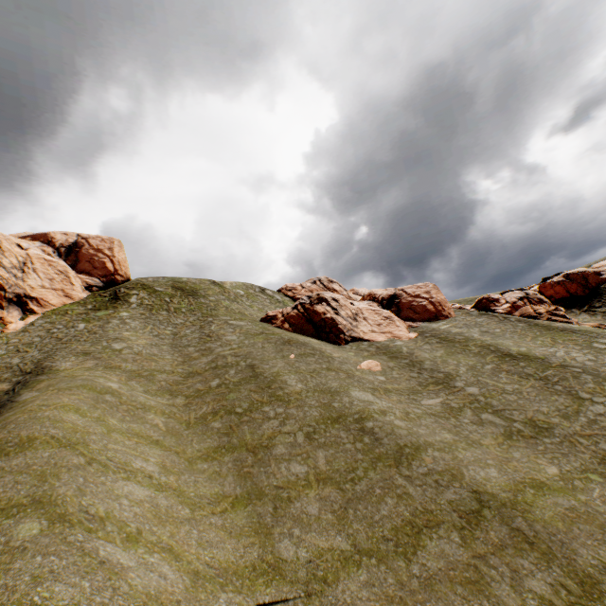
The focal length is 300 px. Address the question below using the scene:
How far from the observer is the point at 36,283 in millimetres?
36594

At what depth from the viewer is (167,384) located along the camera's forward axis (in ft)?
72.6

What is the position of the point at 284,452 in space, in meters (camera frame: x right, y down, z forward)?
(-0.95, 7.64, 15.53)

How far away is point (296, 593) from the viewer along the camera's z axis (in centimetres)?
936

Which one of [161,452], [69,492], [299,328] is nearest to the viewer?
[69,492]

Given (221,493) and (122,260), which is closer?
(221,493)

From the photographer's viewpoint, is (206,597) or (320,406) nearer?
(206,597)

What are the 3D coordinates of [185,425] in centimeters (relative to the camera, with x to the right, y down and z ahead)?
(-686, 714, 1764)

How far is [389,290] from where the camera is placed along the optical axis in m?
43.5

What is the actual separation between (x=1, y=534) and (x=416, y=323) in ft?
123

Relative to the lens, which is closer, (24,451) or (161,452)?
(24,451)

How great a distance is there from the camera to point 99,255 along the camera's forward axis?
45.2 meters

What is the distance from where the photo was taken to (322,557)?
1059 cm

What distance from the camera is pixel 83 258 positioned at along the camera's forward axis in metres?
43.9

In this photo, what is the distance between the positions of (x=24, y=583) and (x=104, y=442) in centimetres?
665

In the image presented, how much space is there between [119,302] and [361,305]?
1233 inches

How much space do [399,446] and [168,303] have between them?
34506 mm

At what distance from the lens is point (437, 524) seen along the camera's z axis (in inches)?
466

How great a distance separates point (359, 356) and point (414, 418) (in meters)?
11.1

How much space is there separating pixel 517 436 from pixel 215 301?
37.3 metres

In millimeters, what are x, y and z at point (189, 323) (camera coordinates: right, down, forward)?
(-13595, 2446, 36406)

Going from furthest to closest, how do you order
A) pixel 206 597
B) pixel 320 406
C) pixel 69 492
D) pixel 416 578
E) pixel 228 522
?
pixel 320 406, pixel 228 522, pixel 416 578, pixel 69 492, pixel 206 597

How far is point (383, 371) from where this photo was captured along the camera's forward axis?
26250mm
